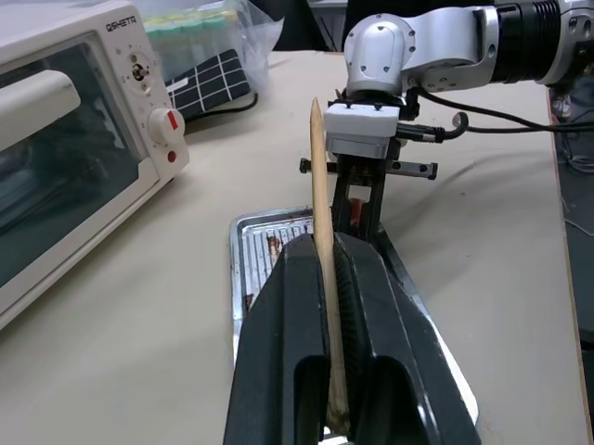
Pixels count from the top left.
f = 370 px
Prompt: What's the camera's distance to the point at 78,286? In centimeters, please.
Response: 32 cm

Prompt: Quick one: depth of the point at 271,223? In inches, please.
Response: 14 in

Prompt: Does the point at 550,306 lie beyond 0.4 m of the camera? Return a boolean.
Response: False

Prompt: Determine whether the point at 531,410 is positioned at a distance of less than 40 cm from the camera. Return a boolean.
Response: True

